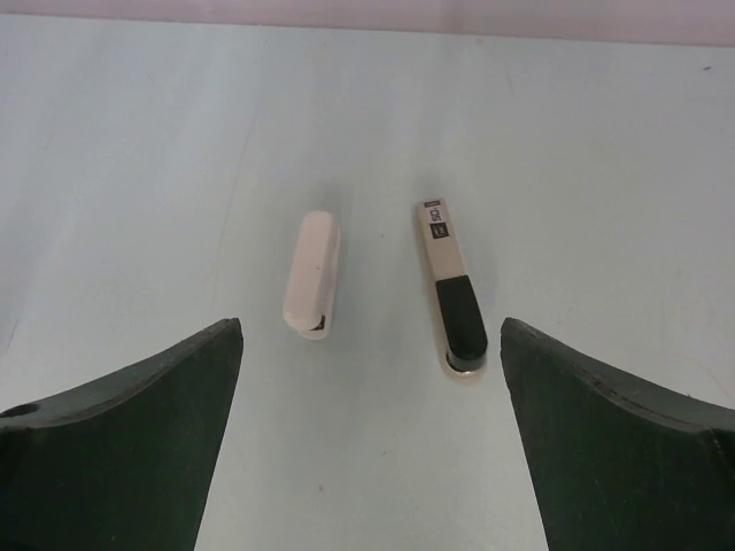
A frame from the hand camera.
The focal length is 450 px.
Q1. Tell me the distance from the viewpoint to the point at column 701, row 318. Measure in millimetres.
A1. 347 millimetres

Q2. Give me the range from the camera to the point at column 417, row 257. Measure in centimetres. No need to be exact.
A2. 40 centimetres

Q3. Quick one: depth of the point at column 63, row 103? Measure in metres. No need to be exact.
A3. 0.52 metres

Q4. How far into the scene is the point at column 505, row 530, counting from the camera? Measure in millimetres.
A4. 324 millimetres

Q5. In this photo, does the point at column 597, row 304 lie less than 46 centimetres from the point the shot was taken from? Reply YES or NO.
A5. YES

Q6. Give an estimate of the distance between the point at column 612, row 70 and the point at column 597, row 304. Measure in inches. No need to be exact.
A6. 9 inches

